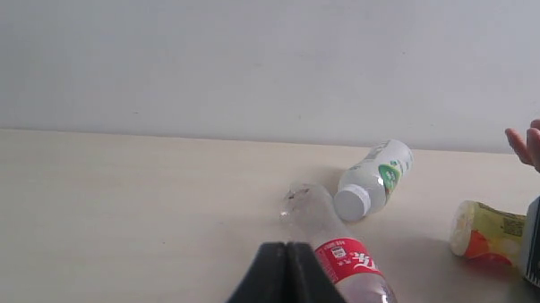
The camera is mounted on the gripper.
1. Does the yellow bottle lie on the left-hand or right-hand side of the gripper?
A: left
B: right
B
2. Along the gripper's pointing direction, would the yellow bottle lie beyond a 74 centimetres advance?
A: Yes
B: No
B
